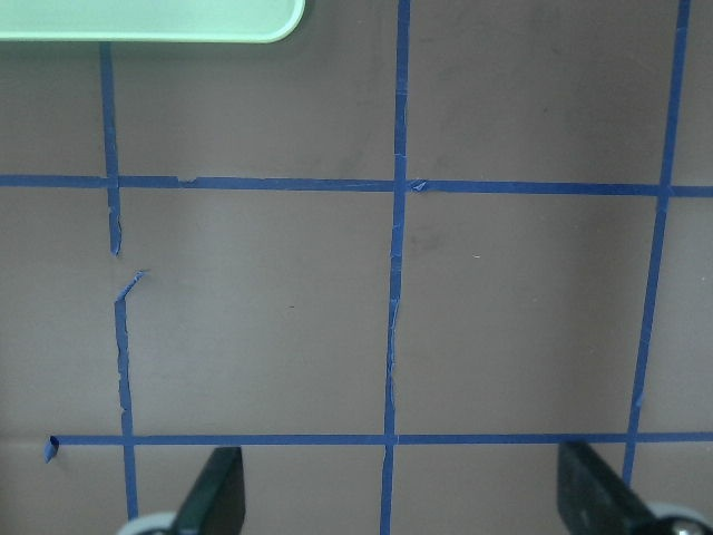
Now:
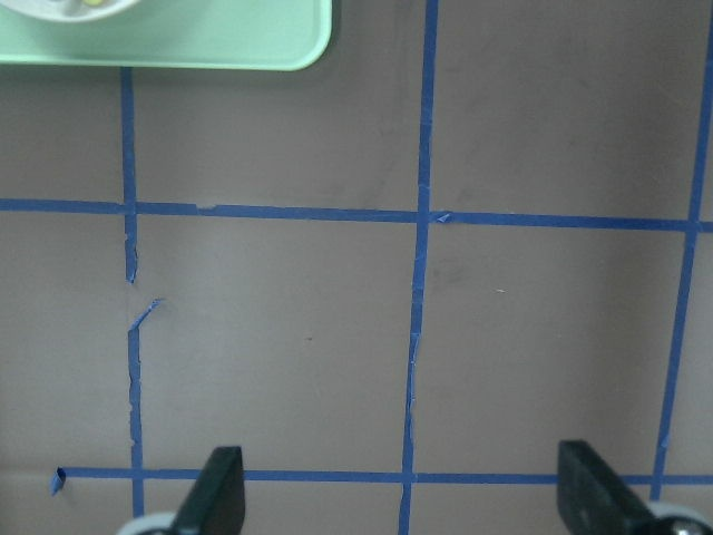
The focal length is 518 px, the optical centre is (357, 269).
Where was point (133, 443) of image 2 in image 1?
[122, 410]
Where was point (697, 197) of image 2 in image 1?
[668, 163]
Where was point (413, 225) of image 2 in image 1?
[391, 194]
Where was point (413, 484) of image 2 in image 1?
[395, 445]
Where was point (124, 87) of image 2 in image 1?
[103, 62]
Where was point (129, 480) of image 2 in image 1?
[121, 447]
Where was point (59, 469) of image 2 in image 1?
[52, 437]
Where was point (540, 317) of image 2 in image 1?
[516, 282]
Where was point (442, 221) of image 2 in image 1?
[419, 189]
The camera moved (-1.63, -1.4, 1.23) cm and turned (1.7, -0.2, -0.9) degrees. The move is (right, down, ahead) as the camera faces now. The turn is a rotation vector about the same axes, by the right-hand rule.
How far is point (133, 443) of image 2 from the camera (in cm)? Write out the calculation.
Same point in image 1: (122, 410)
Lens distortion: small
Without the rotation = (122, 410) rotated by (-1.7, 0.2, 0.9) degrees = (120, 423)
Parallax in y = 423 - 443 = -20 px
Pixels from centre = 423 - 269 = 154 px
Depth = (focal length · move down - pixels from centre · move ahead) / parallax = (518 · (-1.4) - 154 · 1.23) / (-20) = (-725.2 - 189.42) / (-20) = -914.62 / (-20) = 45.7 cm
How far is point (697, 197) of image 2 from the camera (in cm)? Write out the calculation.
Same point in image 1: (668, 163)
Lens distortion: small
Without the rotation = (668, 163) rotated by (-1.7, 0.2, 0.9) degrees = (670, 184)
Parallax in x = 670 - 697 = -27 px
Pixels from centre = 670 - 357 = 313 px
Depth = (focal length · move right - pixels from centre · move ahead) / parallax = (518 · (-1.63) - 313 · 1.23) / (-27) = (-844.34 - 384.99) / (-27) = -1229.33 / (-27) = 45.5 cm
